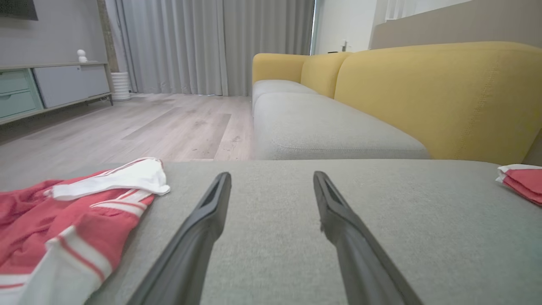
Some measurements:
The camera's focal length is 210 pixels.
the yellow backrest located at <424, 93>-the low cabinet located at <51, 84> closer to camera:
The yellow backrest.
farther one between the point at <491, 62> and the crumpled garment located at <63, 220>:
The point at <491, 62>.
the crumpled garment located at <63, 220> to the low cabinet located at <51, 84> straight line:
2270 millimeters.
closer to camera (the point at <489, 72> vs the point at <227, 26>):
The point at <489, 72>.
